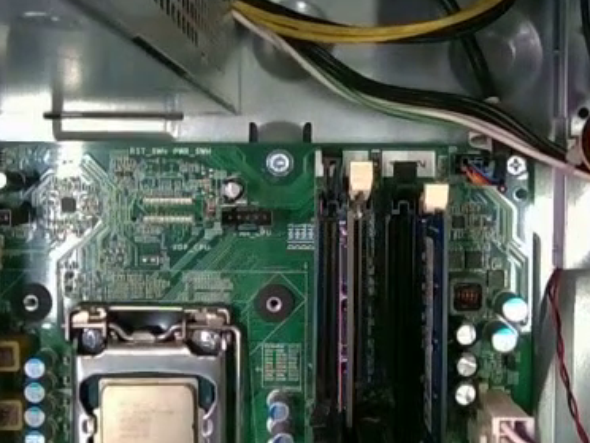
The depth of the spot at column 519, row 415 is 17.7 centimetres.
Of the spot at column 224, row 57 and the spot at column 571, row 324, the lower depth value goes to the spot at column 224, row 57.
The distance between the lens and the spot at column 211, row 426 is 19.5 centimetres.
Along the camera's viewing axis, the spot at column 64, row 192 is 19.4 centimetres out.
